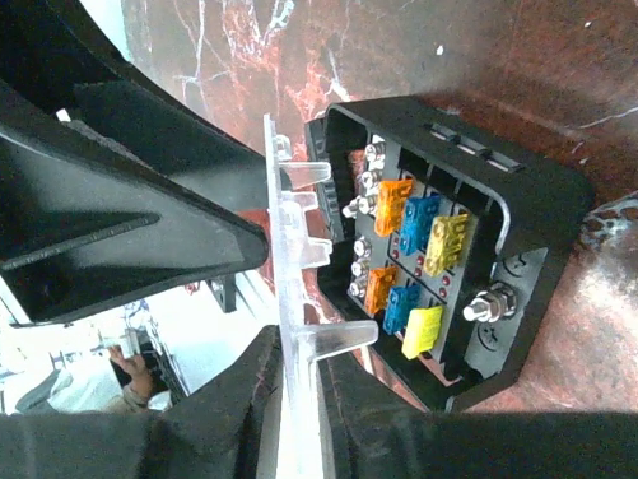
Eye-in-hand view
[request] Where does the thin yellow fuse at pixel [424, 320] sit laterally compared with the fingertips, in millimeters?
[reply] Right 45 mm
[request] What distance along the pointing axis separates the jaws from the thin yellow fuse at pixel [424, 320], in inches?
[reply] Roughly 0.4 in
